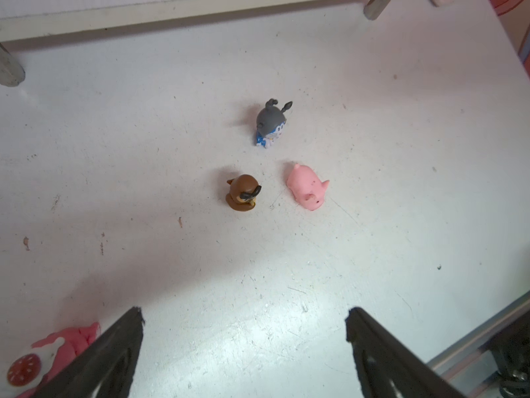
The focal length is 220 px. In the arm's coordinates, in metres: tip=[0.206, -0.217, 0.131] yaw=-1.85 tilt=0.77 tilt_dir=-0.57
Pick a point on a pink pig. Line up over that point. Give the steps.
Pink pig: at (306, 185)
Spot straight below the gripper: (209, 287)
Gap right in the picture ≈ 0.092 m
Gap up in the picture ≈ 0.091 m
Picture right, in the arm's axes = (cos(yaw), sin(yaw)) = (cos(-1.85), sin(-1.85)) = (-0.276, -0.961)
Picture up, in the arm's axes = (-sin(yaw), cos(yaw)) = (0.961, -0.276)
Move = gap right · picture right + gap up · picture up = 0.092 · (-0.276, -0.961) + 0.091 · (0.961, -0.276) = (0.062, -0.114) m
Goal = tip + move = (0.206, -0.217) + (0.062, -0.114) = (0.268, -0.331) m
Length of the move = √(0.062² + (-0.114)²) = 0.130 m
Lined up already (within 0.02 m)? 0.130 ≥ 0.02, so no
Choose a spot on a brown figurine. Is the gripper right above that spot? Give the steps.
Brown figurine: at (244, 185)
Spot straight below the gripper: (209, 287)
Gap right in the picture ≈ 0.021 m
Gap up in the picture ≈ 0.081 m
Picture right, in the arm's axes = (cos(yaw), sin(yaw)) = (cos(-1.85), sin(-1.85)) = (-0.276, -0.961)
Picture up, in the arm's axes = (-sin(yaw), cos(yaw)) = (0.961, -0.276)
Move = gap right · picture right + gap up · picture up = 0.021 · (-0.276, -0.961) + 0.081 · (0.961, -0.276) = (0.072, -0.043) m
Goal = tip + move = (0.206, -0.217) + (0.072, -0.043) = (0.278, -0.260) m
Length of the move = √(0.072² + (-0.043)²) = 0.084 m
Lined up (within 0.02 m)? 0.084 ≥ 0.02, so no
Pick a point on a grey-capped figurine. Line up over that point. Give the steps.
Grey-capped figurine: at (270, 119)
Spot straight below the gripper: (209, 287)
Gap right in the picture ≈ 0.049 m
Gap up in the picture ≈ 0.146 m
Picture right, in the arm's axes = (cos(yaw), sin(yaw)) = (cos(-1.85), sin(-1.85)) = (-0.276, -0.961)
Picture up, in the arm's axes = (-sin(yaw), cos(yaw)) = (0.961, -0.276)
Move = gap right · picture right + gap up · picture up = 0.049 · (-0.276, -0.961) + 0.146 · (0.961, -0.276) = (0.127, -0.087) m
Goal = tip + move = (0.206, -0.217) + (0.127, -0.087) = (0.333, -0.304) m
Length of the move = √(0.127² + (-0.087)²) = 0.154 m
Lined up already (within 0.02 m)? 0.154 ≥ 0.02, so no
